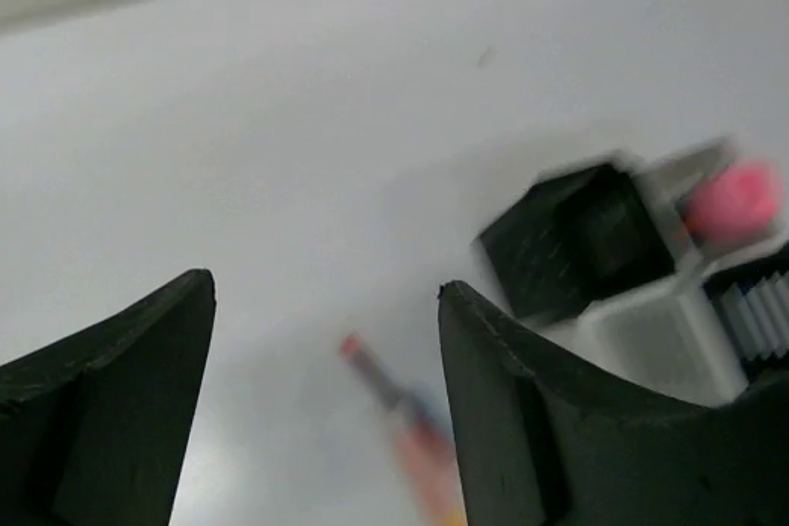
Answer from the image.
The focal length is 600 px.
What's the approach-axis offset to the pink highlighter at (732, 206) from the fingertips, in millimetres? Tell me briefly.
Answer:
Along the tool axis, the pink highlighter at (732, 206) sits beyond the tool tip by 159mm.
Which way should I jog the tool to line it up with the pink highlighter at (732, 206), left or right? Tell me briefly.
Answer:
Aligning the TCP with the pink highlighter at (732, 206) requires a shift to the right.
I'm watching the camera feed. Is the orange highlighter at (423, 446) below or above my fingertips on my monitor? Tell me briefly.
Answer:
In the photo, the orange highlighter at (423, 446) is below the fingertips.
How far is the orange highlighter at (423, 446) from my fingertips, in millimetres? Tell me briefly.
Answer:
The Euclidean distance from the gripper fingertips to the orange highlighter at (423, 446) is 306mm.
